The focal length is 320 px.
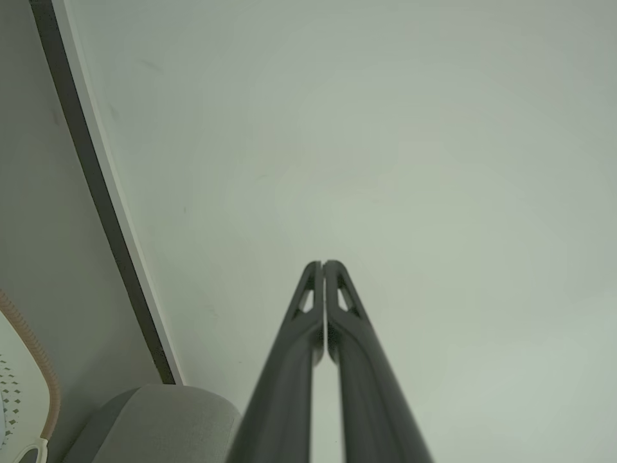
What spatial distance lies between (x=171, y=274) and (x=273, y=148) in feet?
1.32

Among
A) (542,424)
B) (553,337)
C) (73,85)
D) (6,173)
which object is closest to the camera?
(6,173)

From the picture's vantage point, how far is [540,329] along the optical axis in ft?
2.56

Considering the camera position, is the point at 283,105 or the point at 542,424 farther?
the point at 542,424

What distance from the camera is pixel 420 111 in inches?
22.97

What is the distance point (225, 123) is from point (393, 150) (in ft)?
1.07

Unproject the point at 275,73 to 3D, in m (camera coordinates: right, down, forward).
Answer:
(-0.057, -0.280, 0.568)

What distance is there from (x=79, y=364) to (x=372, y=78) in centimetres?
80.9

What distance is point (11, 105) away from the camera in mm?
504

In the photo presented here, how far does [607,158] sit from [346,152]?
519 millimetres

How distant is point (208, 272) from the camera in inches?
29.97

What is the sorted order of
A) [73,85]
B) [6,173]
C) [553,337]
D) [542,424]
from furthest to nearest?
1. [542,424]
2. [553,337]
3. [73,85]
4. [6,173]

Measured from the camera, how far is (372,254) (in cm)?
71.9

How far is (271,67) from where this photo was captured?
564 mm

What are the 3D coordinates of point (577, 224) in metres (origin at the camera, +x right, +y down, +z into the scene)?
(0.589, -0.016, 0.655)

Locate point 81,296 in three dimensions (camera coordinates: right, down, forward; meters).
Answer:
(-0.473, 0.136, 0.652)

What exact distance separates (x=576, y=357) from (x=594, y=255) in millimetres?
342

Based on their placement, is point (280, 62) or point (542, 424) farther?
point (542, 424)

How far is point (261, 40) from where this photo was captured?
547 millimetres

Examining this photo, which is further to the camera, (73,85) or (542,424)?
(542,424)

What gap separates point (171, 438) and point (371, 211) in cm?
58.9

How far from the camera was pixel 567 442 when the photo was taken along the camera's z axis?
99.3 centimetres

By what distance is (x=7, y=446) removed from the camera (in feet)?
1.24
